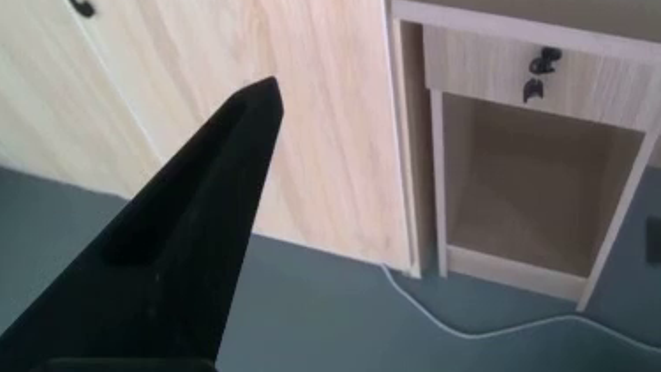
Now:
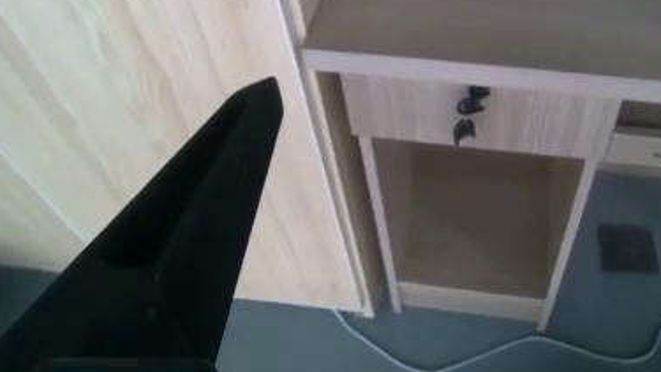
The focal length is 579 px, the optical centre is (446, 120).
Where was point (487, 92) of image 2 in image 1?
[559, 55]
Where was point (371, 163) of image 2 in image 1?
[438, 117]
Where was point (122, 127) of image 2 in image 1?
[219, 62]
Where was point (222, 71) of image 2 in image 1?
[317, 14]
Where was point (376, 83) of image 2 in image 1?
[455, 37]
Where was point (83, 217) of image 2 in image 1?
[170, 147]
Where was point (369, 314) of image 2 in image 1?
[415, 274]
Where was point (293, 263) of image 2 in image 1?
[353, 212]
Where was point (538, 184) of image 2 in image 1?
[591, 169]
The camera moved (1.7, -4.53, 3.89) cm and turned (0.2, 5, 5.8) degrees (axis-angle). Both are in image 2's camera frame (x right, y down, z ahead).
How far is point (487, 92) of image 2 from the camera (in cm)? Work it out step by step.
Match in image 1: (559, 55)
Lens distortion: small
Without the rotation = (559, 55) rotated by (-0.2, -5, -5.8) degrees = (500, 49)
Shift in y = 49 − 92 = -43 px
Pixels from centre = 49 − 120 = -71 px
Depth = (focal length × move down − pixels from centre × move ahead) ÷ shift = (579 × (-4.53) − (-71) × 3.89) ÷ (-43) = (-2622.87 − (-276.19)) ÷ (-43) = -2346.68 ÷ (-43) = 54.6 cm
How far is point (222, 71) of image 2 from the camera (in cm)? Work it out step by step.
Match in image 1: (317, 14)
Lens distortion: small
Without the rotation = (317, 14) rotated by (-0.2, -5, -5.8) degrees = (253, 30)
Shift in y = 30 − 71 = -41 px
Pixels from centre = 30 − 120 = -90 px
Depth = (focal length × move down − pixels from centre × move ahead) ÷ shift = (579 × (-4.53) − (-90) × 3.89) ÷ (-41) = (-2622.87 − (-350.1)) ÷ (-41) = -2272.77 ÷ (-41) = 55.4 cm
